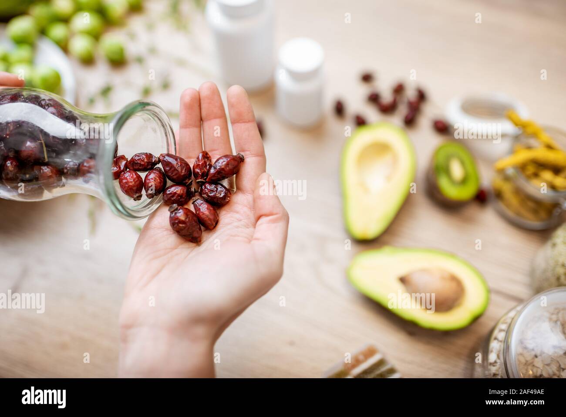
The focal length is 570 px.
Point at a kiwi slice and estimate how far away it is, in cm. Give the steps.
Pixel: (453, 175)
Edges: (451, 141), (454, 205)
Size in the image = sqrt((454 - 451)**2 + (205 - 141)**2) = 64 px
Real size ~ 5.2 cm
Distance = focal length * real size / size in the image = 570 * 5.2 / 64 = 46.3 cm
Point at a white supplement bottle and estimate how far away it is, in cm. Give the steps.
Pixel: (300, 81)
Edges: (300, 127), (301, 37)
Size in the image = sqrt((301 - 300)**2 + (127 - 37)**2) = 90 px
Real size ~ 7.5 cm
Distance = focal length * real size / size in the image = 570 * 7.5 / 90 = 47.5 cm
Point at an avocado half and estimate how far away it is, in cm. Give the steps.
Pixel: (416, 278)
Edges: (350, 264), (486, 303)
Size in the image = sqrt((486 - 350)**2 + (303 - 264)**2) = 141 px
Real size ~ 10.4 cm
Distance = focal length * real size / size in the image = 570 * 10.4 / 141 = 42.0 cm
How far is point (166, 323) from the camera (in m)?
0.339
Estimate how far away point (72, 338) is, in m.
0.431
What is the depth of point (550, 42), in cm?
55.0
